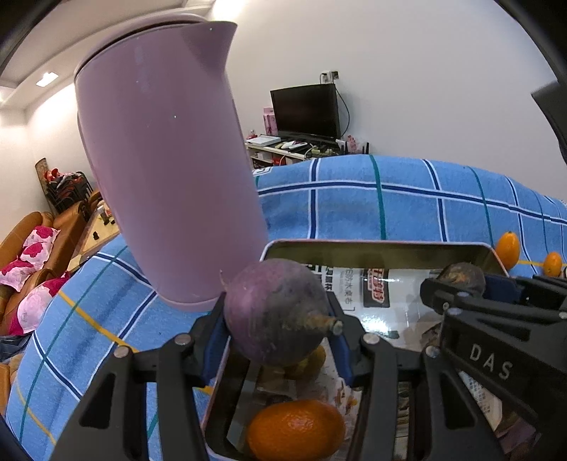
Switching this landscape shot to portrait by rotating it 90 degrees to the right, is the dark round fruit at pixel x=276, y=304 below or above the tall lilac kettle? -> below
To have a horizontal scan of the image reach the tall lilac kettle only after the dark round fruit at pixel x=276, y=304, should it begin at the right or left edge? -> right
Cropping in from just one edge, from which edge, bottom or top, would the dark round fruit at pixel x=276, y=304 survive longer than the tall lilac kettle? -> top
